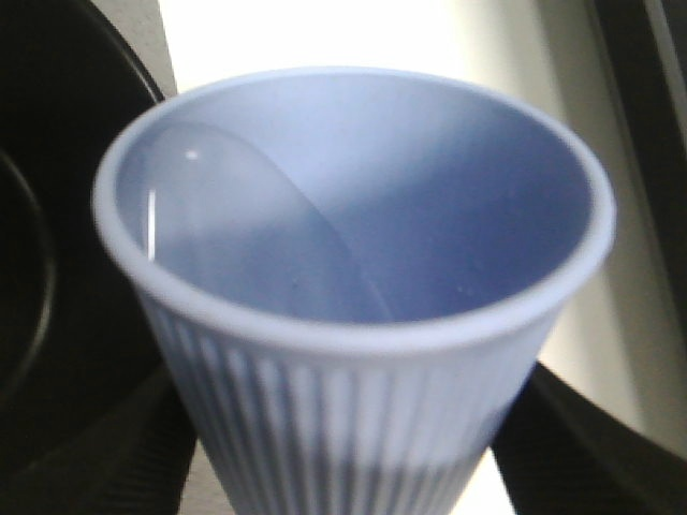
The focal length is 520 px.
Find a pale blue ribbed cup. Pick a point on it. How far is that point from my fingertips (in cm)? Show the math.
Where the fingertips would meet: at (350, 388), depth ≈ 11.7 cm
Pale blue ribbed cup: at (354, 247), depth ≈ 14.8 cm
Forward = object depth - fingertip depth = 14.8 - 11.7 = 3.1 cm
Right of the fingertips ≈ 0.1 cm
Down from the fingertips ≈ -3.2 cm
Total distance = √(forward² + right² + down²) = √(3.1² + 0.1² + (-3.2)²) = 4.5 cm
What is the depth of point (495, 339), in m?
0.070
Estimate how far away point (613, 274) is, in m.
0.323
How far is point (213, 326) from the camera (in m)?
0.069
